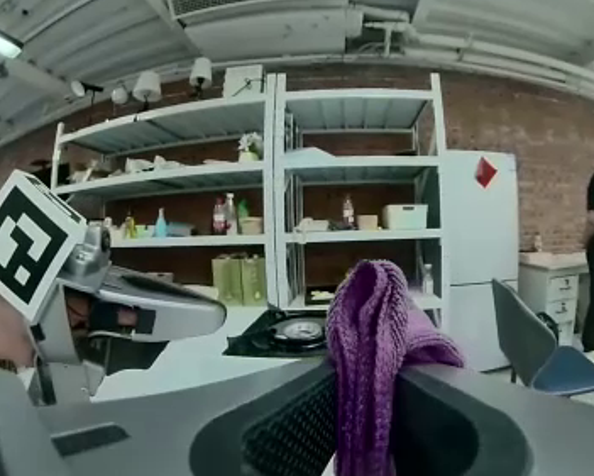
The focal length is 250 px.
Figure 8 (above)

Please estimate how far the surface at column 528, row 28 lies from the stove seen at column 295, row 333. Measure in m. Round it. 3.1
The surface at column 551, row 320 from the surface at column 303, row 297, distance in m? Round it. 1.8
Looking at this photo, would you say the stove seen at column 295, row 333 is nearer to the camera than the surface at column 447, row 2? Yes
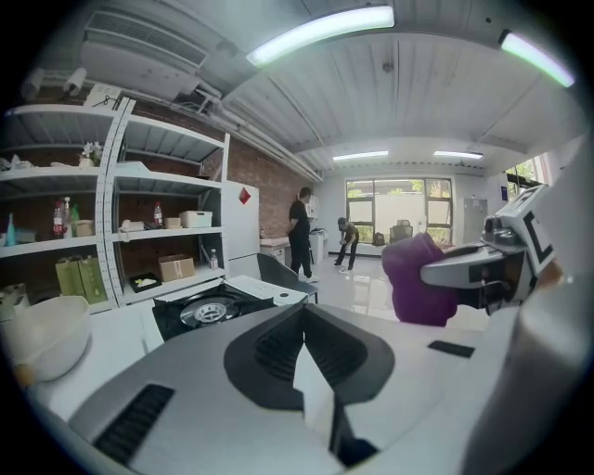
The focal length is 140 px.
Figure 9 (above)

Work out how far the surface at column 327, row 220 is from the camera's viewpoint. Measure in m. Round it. 4.8
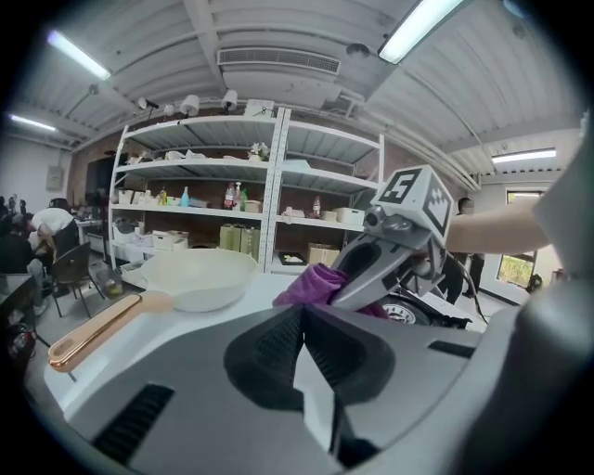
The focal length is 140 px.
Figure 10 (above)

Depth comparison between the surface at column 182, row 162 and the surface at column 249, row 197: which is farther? surface at column 249, row 197
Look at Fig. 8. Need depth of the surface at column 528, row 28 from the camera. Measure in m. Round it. 1.3
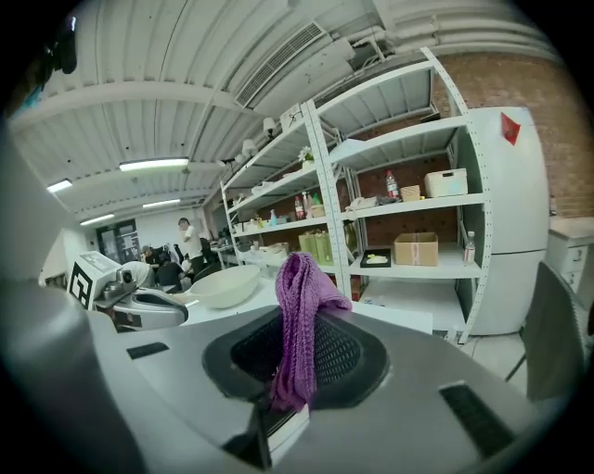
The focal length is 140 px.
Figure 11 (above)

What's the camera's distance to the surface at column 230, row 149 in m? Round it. 2.7
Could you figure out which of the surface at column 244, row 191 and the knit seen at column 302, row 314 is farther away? surface at column 244, row 191
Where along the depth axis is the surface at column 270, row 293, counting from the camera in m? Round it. 0.5
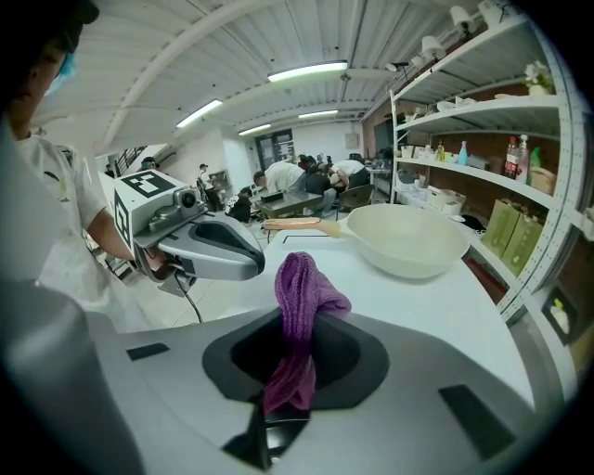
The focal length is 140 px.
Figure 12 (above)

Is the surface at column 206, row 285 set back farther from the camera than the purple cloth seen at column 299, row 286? Yes
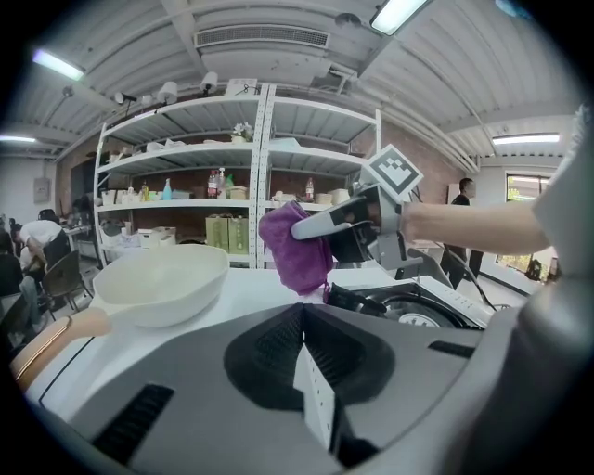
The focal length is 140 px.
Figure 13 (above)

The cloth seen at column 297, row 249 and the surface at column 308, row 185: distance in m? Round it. 1.1
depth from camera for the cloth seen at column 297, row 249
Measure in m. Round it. 0.2
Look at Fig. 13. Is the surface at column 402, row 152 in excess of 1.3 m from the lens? Yes
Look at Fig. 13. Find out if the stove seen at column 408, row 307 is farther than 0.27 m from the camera No
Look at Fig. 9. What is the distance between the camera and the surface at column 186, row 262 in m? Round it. 1.0
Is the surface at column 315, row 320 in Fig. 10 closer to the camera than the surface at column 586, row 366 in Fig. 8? Yes
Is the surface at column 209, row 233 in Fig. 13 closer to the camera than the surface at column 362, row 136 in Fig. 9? Yes
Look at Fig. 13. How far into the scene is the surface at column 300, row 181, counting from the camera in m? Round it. 1.6
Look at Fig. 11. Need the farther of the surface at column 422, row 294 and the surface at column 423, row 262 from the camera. surface at column 422, row 294
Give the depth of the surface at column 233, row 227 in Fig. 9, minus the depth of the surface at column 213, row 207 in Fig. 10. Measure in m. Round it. 0.4
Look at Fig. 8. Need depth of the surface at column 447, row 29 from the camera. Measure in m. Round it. 1.7
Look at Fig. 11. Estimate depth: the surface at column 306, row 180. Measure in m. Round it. 1.4
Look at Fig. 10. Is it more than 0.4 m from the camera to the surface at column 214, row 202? Yes
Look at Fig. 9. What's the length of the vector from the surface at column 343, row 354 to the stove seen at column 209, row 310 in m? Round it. 0.3
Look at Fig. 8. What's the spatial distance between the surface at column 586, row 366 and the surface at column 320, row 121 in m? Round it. 2.2
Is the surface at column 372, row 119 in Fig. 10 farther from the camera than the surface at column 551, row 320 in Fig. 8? Yes
